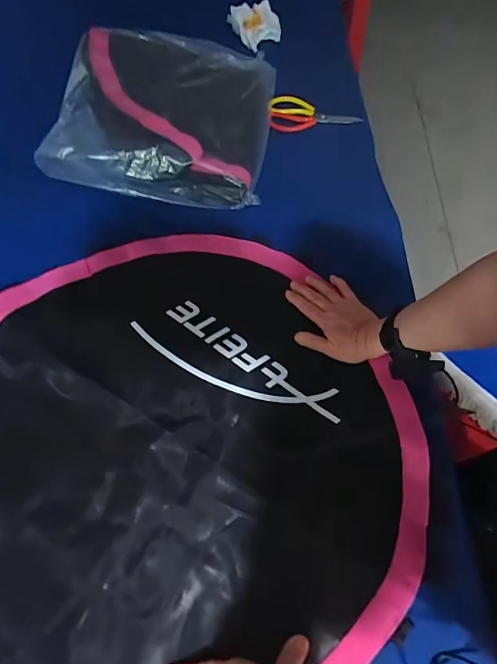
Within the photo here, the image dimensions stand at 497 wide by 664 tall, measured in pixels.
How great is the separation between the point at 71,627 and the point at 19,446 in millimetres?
236

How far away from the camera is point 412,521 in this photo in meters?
0.510

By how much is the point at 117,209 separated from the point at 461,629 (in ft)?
2.784

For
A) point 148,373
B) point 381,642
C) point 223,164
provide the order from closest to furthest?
point 381,642
point 148,373
point 223,164

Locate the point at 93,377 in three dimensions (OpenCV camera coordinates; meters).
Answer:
(-0.239, 0.070, 0.579)

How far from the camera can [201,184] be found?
0.682 metres

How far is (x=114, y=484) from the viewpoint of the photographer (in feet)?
1.741

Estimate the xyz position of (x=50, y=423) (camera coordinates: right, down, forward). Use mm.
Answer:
(-285, 132, 542)

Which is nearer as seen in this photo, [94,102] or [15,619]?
[15,619]

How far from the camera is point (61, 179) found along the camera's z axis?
2.231 feet

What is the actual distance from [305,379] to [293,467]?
0.446 feet

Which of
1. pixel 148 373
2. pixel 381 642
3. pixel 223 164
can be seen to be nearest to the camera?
pixel 381 642

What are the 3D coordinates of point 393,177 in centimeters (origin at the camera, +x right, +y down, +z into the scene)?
(57.9, -61.7, 150.7)

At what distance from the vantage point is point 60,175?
675mm

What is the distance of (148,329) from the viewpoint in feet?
2.049

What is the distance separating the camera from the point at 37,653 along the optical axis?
44.6 centimetres

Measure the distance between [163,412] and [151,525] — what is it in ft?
0.500

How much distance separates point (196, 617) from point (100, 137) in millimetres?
780

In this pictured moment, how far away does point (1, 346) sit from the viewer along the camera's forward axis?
0.579 metres

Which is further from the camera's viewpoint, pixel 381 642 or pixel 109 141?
pixel 109 141

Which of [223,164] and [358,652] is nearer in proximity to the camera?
[358,652]

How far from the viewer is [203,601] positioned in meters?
0.486

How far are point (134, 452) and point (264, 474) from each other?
0.192 meters
